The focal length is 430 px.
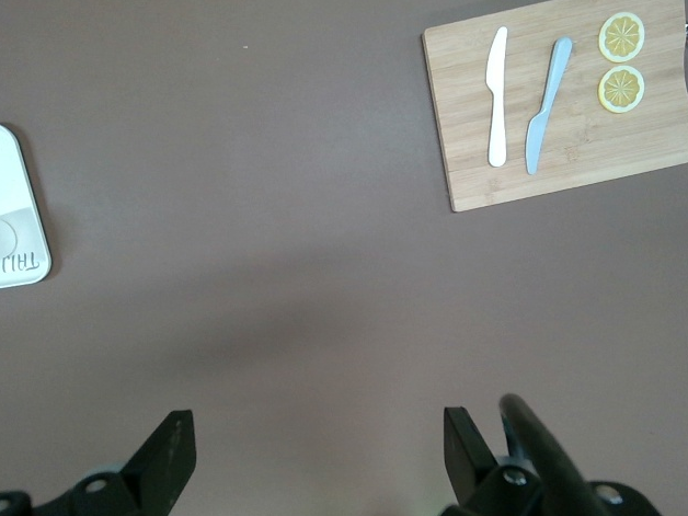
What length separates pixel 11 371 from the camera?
24.46 inches

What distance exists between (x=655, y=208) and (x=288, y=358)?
0.564m

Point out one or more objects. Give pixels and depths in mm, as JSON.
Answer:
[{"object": "wooden cutting board", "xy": [558, 100], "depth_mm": 551}]

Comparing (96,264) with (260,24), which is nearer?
(260,24)

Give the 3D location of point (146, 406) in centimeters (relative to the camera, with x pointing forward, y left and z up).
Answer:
(63.0, 29.6, -22.3)

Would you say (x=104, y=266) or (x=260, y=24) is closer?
(x=260, y=24)

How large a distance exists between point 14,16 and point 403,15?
0.501 meters

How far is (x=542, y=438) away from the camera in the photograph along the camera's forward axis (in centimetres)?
10.5

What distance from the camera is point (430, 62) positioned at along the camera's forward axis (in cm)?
54.6

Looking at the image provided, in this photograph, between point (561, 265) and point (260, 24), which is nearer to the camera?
point (260, 24)

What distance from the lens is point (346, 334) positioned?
616 mm

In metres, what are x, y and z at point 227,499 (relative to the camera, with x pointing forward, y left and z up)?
(0.654, 0.182, -0.376)

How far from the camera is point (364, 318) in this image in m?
0.612

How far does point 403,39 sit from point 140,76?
350mm

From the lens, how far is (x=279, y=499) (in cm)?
65.5

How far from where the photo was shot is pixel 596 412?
63.7 centimetres

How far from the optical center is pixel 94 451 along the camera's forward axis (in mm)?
641

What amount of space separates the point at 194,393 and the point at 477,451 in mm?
591
